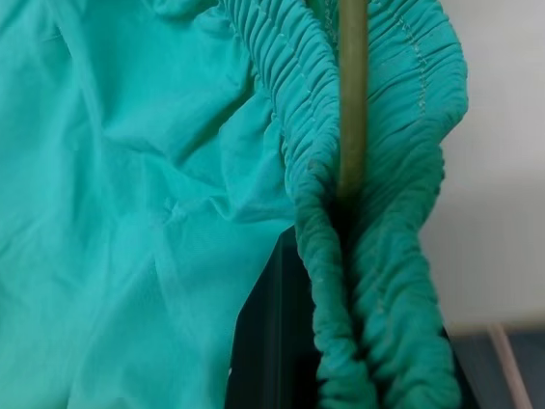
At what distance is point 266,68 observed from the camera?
9.7 cm

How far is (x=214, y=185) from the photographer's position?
113 millimetres

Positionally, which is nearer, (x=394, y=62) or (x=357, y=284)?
(x=357, y=284)

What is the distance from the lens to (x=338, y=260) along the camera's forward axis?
6.1 cm

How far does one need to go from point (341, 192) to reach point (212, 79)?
0.069 m

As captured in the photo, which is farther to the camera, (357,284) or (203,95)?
(203,95)

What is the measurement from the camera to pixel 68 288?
0.142 meters

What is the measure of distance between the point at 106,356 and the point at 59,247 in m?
0.052

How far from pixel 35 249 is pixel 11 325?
3.0cm

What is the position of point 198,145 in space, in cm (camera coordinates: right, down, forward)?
(-2.3, -1.8, 11.6)

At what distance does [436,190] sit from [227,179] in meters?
0.060

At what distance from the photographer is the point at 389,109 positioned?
0.078m

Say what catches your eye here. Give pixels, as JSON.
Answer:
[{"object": "wire hanger", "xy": [349, 81]}]

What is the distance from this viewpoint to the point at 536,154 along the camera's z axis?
171 millimetres

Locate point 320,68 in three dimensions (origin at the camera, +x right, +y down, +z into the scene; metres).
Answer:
(0.011, -0.030, 0.084)

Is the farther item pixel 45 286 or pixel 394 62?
pixel 45 286

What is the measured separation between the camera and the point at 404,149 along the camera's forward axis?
69 millimetres

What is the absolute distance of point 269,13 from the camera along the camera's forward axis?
0.092 m
